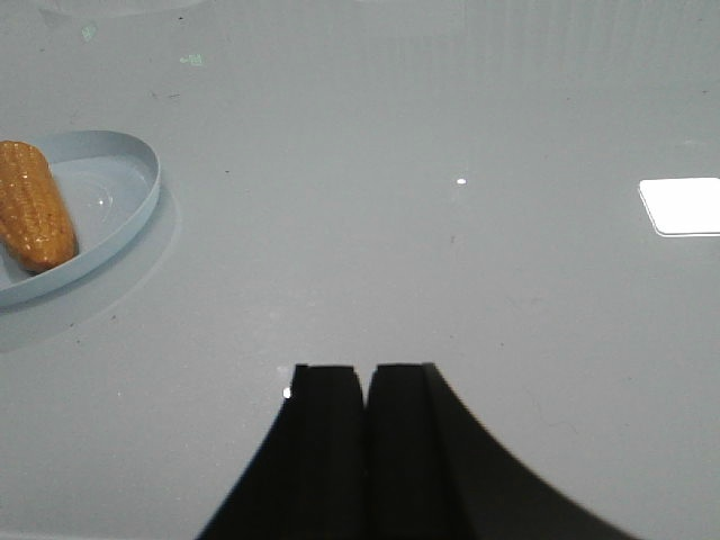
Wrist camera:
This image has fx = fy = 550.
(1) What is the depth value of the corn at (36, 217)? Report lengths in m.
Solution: The corn at (36, 217) sits about 0.345 m away.
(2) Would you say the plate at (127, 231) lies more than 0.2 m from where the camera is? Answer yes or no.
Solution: yes
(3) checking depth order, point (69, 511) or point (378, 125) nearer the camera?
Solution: The closer one is point (69, 511).
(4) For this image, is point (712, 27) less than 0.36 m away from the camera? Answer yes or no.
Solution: no
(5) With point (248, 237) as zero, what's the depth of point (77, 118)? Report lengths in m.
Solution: 0.157 m, approximately.
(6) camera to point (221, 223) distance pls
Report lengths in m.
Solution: The depth is 0.376 m.
